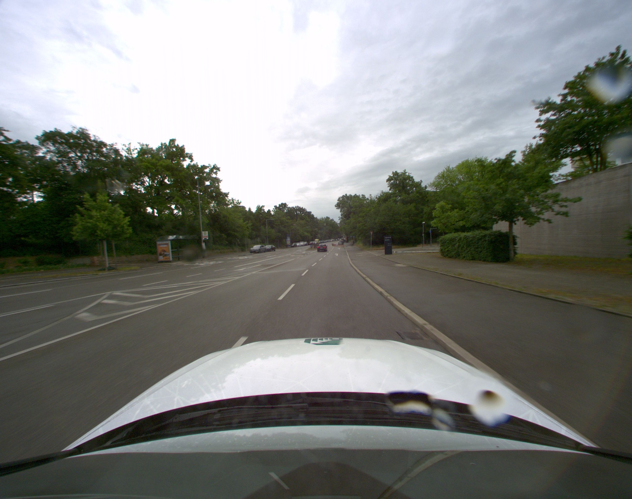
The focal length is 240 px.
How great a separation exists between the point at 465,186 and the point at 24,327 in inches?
726

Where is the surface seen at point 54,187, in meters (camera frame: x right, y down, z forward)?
(-28.69, -6.42, 25.53)

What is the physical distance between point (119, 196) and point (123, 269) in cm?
1513

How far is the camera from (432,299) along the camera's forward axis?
6227 mm

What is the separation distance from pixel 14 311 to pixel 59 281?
8583mm

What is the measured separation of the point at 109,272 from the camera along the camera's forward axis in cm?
1567

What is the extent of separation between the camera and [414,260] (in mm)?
17882

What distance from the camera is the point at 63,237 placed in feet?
72.9

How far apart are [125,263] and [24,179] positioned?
947 cm

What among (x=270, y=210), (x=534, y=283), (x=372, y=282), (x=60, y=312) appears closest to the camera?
(x=60, y=312)

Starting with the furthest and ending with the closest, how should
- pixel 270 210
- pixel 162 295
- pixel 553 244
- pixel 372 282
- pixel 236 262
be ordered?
pixel 270 210 > pixel 236 262 > pixel 553 244 > pixel 372 282 > pixel 162 295

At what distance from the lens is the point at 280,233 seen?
72.3 m

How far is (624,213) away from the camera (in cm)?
1083

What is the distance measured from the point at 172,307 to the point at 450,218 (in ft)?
69.8

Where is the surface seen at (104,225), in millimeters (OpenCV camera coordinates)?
(-14496, -1521, 15865)

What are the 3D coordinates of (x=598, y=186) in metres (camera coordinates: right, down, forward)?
(14.06, -3.06, 11.95)

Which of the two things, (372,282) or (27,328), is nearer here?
(27,328)

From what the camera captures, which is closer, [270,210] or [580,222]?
[580,222]

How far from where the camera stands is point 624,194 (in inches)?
424

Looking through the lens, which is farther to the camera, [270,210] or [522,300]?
[270,210]

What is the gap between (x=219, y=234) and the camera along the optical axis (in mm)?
45558

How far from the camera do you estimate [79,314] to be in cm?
570

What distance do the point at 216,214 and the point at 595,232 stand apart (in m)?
50.1
